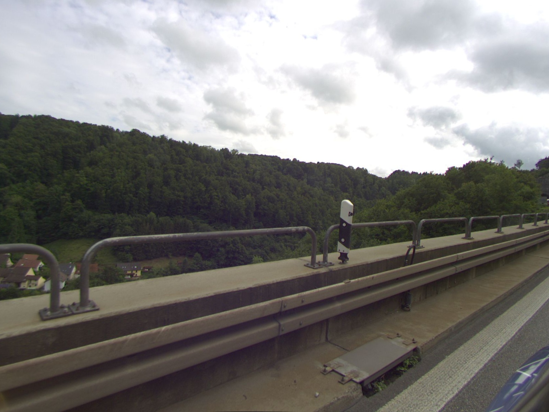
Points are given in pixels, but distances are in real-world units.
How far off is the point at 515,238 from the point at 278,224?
7.47m

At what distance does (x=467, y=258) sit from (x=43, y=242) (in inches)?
247

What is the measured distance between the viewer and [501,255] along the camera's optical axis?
7258 mm

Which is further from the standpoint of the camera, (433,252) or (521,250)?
(521,250)

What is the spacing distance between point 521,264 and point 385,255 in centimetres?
7649

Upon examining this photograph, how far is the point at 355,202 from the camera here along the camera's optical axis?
3.74 meters

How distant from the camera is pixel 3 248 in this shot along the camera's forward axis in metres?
1.67

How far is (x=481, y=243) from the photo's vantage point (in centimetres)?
694

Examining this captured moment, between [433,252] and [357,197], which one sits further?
[433,252]

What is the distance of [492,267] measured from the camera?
7.39 meters

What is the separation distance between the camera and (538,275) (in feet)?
24.9

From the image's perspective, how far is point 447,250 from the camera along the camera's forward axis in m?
5.59

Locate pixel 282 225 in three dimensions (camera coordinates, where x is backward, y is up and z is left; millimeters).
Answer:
(-3073, -170, -65)

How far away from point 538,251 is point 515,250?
302cm

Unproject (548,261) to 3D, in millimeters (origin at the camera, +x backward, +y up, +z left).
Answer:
(-8884, -1328, -6751)

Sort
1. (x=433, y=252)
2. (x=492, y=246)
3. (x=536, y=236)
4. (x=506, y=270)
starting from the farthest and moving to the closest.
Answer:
(x=536, y=236), (x=506, y=270), (x=492, y=246), (x=433, y=252)

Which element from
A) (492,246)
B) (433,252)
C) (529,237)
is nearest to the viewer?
(433,252)

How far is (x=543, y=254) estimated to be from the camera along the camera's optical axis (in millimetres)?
9989

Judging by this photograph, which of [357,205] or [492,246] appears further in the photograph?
[492,246]

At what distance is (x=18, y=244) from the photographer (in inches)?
66.9

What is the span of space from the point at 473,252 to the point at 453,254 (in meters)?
0.89

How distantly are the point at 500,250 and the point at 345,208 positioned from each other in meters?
5.45

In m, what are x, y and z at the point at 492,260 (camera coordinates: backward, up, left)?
(-7.35, -1.08, -4.49)
